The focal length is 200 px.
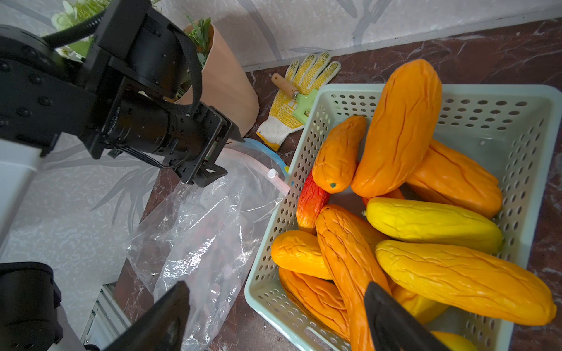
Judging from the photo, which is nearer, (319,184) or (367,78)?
(319,184)

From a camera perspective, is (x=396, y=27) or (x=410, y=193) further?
(x=396, y=27)

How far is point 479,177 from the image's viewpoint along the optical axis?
0.723ft

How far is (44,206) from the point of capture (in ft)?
1.662

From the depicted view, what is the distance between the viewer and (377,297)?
0.082 meters

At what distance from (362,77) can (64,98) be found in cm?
42.8

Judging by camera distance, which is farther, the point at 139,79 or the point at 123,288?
the point at 123,288

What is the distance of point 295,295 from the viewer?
29.2 centimetres

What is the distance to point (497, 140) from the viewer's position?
0.259 m

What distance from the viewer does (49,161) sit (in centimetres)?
50.2

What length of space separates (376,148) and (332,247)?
0.123m

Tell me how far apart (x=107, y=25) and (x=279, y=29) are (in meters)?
0.407

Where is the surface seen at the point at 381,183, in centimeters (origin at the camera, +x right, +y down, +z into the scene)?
(13.0, 0.8, 24.0)

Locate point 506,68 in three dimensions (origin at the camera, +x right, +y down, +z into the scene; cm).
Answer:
(33.0, -14.4, 28.1)

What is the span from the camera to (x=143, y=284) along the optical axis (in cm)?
53.9

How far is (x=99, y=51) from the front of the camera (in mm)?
150

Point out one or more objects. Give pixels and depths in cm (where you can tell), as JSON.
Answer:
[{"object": "pale green basket", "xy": [303, 151], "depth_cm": 32.6}, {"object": "clear zip-top bag", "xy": [207, 237]}]

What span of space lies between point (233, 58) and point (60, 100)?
323 millimetres
